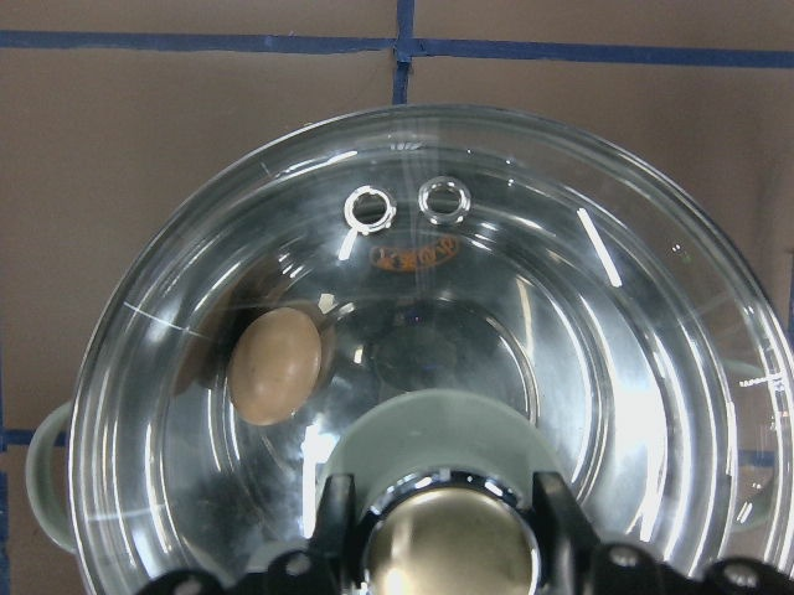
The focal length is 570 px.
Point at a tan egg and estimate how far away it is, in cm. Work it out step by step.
Location: (274, 366)
Endpoints: (252, 423), (297, 310)
Apparent size = √((297 - 252)² + (423 - 310)²) = 122 px
Actual size ≈ 5.8 cm
Distance = focal length × actual size / apparent size = 570 × 5.8 / 122 = 27.1 cm
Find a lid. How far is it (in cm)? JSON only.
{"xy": [480, 278], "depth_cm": 28.4}
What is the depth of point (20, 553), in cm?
34.9
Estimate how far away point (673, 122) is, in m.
0.329
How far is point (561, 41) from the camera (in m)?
0.327
